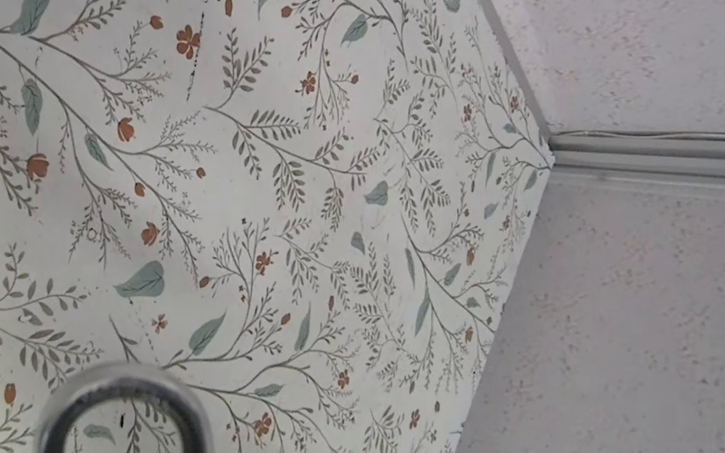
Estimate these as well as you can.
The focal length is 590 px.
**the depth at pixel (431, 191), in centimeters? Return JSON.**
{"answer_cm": 55.7}

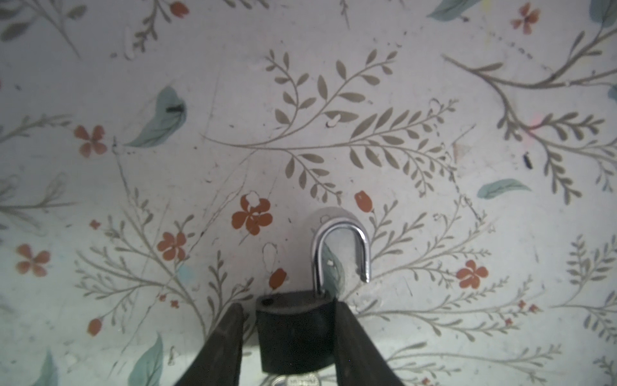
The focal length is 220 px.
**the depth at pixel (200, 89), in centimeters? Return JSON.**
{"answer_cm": 8.4}

